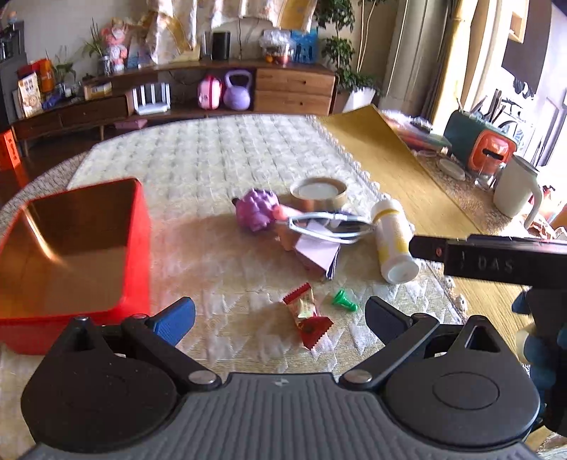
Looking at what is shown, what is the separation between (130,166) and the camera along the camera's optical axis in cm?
39.8

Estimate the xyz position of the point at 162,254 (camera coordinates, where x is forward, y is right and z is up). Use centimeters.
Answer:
(27.3, -13.0, -2.0)

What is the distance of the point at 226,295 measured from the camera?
24.7 centimetres

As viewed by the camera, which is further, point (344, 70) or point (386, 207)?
point (344, 70)

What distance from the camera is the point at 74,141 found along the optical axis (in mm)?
1466

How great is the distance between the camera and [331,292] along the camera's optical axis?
26.1 centimetres

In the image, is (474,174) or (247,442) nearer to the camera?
(247,442)

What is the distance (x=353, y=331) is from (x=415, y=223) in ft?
0.714

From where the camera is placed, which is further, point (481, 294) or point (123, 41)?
point (123, 41)

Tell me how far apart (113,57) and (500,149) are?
2141 mm

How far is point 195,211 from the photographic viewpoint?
0.331 meters

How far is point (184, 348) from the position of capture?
0.202m

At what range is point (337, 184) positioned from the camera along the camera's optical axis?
35.7 cm

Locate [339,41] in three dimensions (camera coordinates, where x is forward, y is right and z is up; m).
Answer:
(1.389, 0.394, 1.299)

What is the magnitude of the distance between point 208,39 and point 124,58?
24.70 inches

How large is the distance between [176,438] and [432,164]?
68.2 centimetres

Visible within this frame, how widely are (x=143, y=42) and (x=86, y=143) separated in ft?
2.687

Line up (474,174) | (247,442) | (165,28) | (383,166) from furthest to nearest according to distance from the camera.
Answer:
(165,28)
(474,174)
(383,166)
(247,442)

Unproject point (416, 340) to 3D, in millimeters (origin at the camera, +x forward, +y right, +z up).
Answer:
(72, 43, -33)

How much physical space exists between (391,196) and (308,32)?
151.7 cm

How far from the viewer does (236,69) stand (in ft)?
4.614

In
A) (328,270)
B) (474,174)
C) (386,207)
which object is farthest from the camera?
(474,174)

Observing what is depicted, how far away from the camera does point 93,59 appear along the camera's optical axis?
1242 mm
